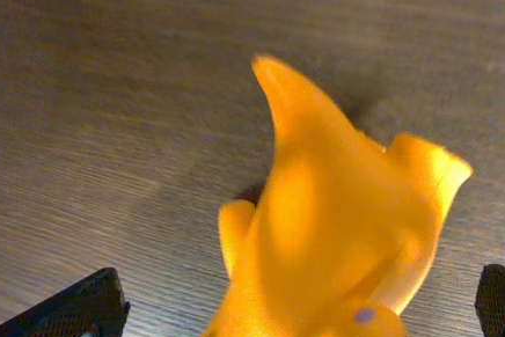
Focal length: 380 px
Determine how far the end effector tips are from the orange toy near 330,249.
14 mm away.
